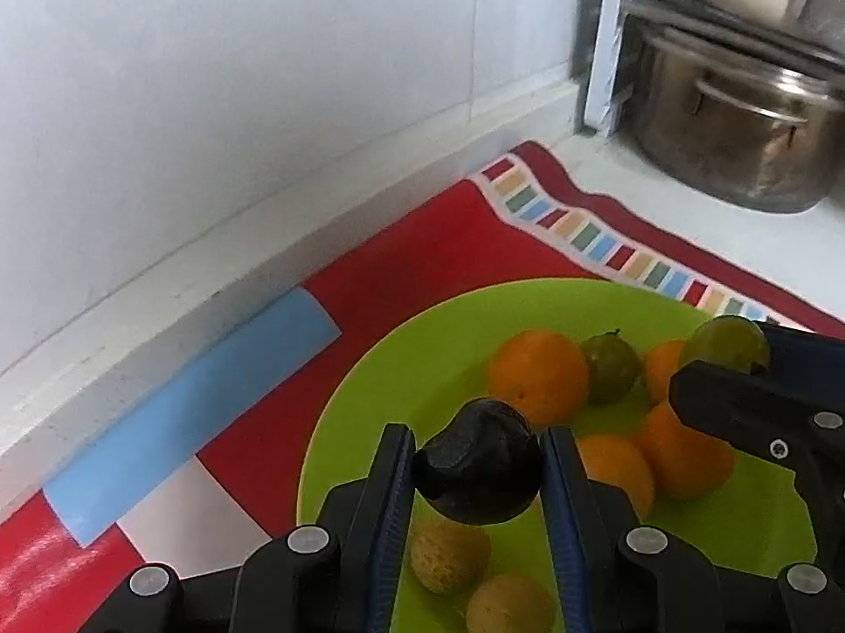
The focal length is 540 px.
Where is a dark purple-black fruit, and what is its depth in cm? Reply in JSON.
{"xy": [481, 473], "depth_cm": 10.7}
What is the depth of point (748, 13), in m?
0.301
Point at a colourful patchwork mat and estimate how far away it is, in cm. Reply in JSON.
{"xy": [448, 244], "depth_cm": 29.3}
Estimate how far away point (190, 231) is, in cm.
20.6
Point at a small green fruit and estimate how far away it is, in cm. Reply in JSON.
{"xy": [612, 355], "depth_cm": 21.8}
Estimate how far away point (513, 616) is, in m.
0.140
